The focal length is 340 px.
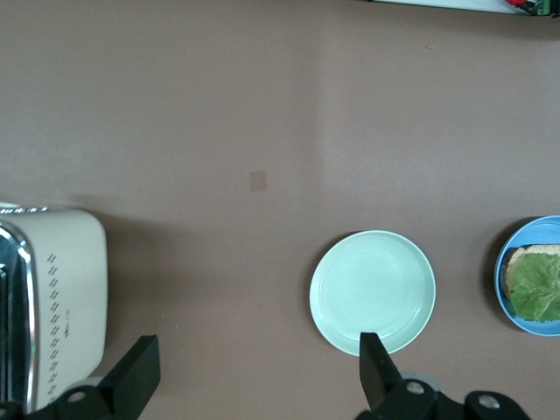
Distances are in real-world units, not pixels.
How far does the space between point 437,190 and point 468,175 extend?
57 mm

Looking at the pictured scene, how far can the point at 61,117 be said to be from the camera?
0.489 m

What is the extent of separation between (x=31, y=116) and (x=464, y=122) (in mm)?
657

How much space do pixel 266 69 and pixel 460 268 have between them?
1.453 feet

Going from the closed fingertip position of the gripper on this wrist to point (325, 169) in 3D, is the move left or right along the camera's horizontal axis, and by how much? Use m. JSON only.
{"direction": "right", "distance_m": 0.077}

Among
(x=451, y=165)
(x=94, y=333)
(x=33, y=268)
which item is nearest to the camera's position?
(x=33, y=268)

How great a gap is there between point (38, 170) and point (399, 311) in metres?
0.589

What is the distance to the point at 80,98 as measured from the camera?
1.607 feet

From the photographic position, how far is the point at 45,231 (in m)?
0.363

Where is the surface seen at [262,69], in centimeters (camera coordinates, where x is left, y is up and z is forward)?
(3.1, 21.7, 50.9)

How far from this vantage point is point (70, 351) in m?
0.395

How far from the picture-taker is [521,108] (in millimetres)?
546

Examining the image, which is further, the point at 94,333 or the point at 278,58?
the point at 278,58

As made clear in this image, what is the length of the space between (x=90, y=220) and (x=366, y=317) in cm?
43.1

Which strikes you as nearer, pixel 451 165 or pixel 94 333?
pixel 94 333

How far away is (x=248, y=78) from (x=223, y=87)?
0.132 feet

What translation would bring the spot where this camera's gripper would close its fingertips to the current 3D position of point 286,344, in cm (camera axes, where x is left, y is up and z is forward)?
(-1.6, -14.5, 37.2)

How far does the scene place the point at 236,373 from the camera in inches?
20.97

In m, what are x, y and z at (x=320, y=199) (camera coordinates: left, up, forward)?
(-0.059, 0.023, 0.528)

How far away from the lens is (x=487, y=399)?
0.313ft

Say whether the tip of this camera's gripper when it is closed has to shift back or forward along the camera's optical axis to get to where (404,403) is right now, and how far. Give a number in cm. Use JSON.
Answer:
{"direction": "back", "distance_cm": 6.7}

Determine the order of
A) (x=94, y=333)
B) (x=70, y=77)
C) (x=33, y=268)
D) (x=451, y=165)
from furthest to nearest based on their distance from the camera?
(x=451, y=165)
(x=70, y=77)
(x=94, y=333)
(x=33, y=268)

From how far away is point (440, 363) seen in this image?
0.560 m

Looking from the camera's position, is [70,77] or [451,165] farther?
[451,165]

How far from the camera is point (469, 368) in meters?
0.564

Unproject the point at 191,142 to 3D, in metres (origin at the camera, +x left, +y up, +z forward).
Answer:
(0.137, 0.107, 0.506)

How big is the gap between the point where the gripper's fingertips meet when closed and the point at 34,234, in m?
0.306
